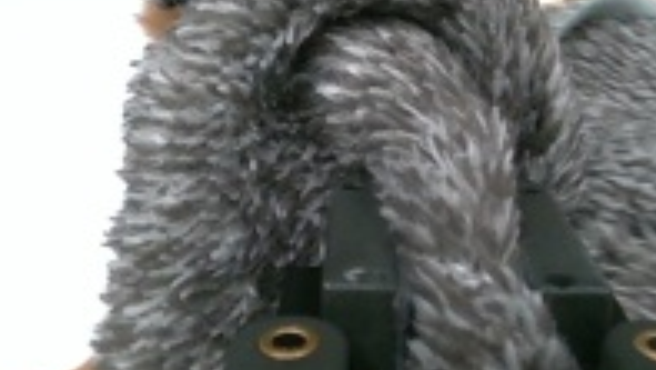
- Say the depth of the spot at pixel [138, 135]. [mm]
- 94 millimetres
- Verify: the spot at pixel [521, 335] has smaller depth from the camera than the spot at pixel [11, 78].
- yep
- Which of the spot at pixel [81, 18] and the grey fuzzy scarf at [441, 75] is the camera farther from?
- the spot at pixel [81, 18]
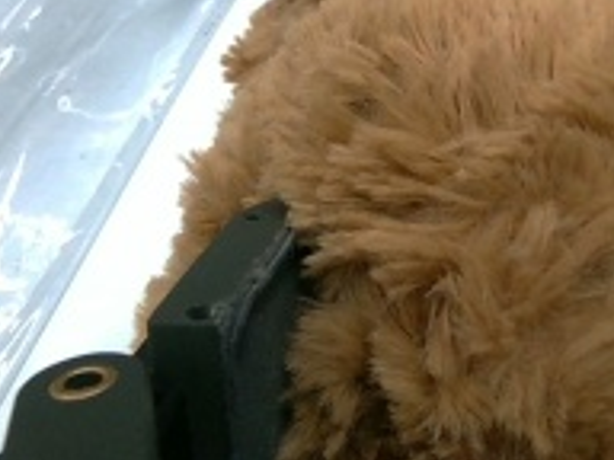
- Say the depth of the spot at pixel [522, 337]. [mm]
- 79 millimetres
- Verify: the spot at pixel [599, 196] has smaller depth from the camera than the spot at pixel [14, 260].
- yep
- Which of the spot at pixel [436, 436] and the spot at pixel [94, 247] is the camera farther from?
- the spot at pixel [94, 247]
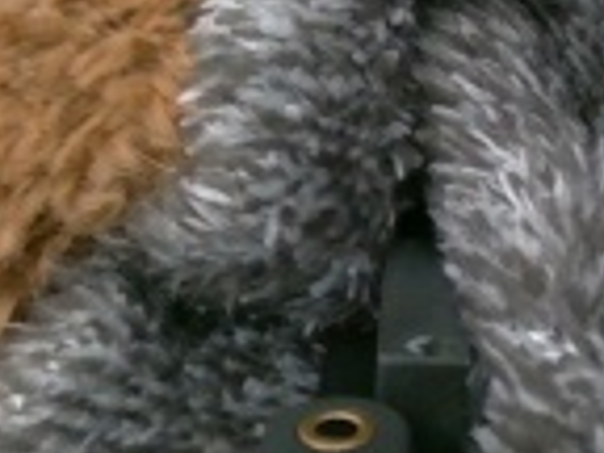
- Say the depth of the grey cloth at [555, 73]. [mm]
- 87 millimetres
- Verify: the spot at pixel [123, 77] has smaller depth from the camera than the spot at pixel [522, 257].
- nope
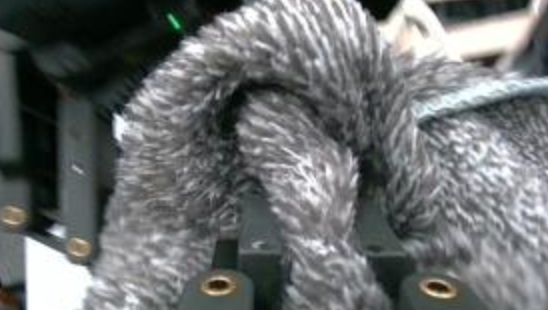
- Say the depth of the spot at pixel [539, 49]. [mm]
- 439 millimetres
